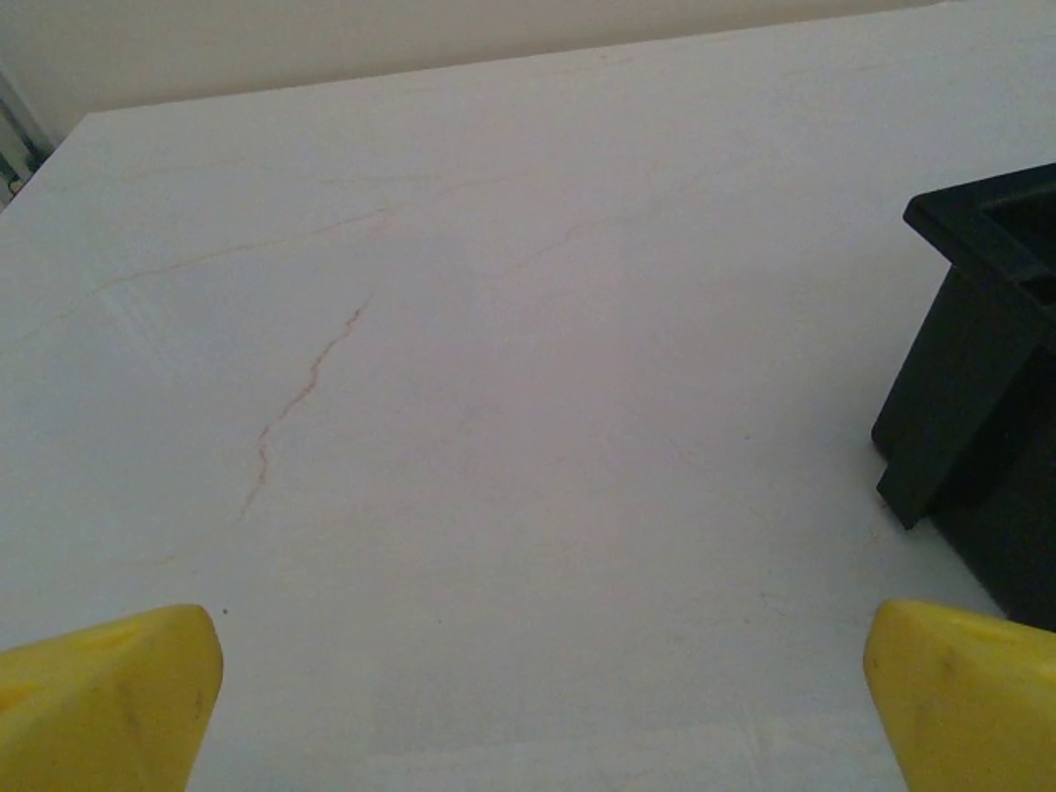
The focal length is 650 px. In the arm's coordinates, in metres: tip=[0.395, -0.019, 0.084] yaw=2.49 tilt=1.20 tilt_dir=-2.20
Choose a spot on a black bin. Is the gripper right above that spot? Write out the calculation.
Black bin: pixel (966, 424)
Going straight down, the gripper lands at: (565, 766)
Offset right in the picture ≈ 0.095 m
Offset up in the picture ≈ 0.056 m
Picture right, in the arm's axes = (cos(yaw), sin(yaw)) = (cos(2.49), sin(2.49)) = (-0.795, 0.606)
Picture up, in the arm's axes = (-sin(yaw), cos(yaw)) = (-0.606, -0.795)
Move = offset right · picture right + offset up · picture up = 0.095 · (-0.795, 0.606) + 0.056 · (-0.606, -0.795) = (-0.109, 0.013) m
Goal = tip + move = (0.395, -0.019) + (-0.109, 0.013) = (0.286, -0.006) m
Distance to move = √((-0.109)² + 0.013²) = 0.110 m
Lined up (within 0.02 m)? 0.110 ≥ 0.02, so no
